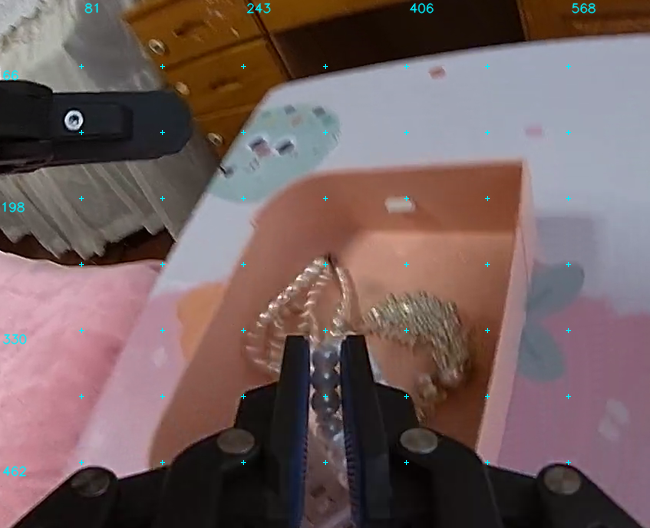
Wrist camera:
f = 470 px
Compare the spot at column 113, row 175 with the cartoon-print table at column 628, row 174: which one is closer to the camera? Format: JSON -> {"value": "cartoon-print table at column 628, row 174"}
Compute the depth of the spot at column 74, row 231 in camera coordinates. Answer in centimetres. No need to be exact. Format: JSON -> {"value_cm": 153}
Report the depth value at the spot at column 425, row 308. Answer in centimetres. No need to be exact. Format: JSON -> {"value_cm": 21}
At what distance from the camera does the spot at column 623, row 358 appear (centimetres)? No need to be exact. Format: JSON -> {"value_cm": 16}
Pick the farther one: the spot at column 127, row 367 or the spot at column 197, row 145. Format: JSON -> {"value": "spot at column 197, row 145"}
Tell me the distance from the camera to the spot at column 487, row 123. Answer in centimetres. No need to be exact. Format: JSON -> {"value_cm": 28}
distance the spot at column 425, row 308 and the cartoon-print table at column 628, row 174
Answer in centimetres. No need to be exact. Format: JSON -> {"value_cm": 13}
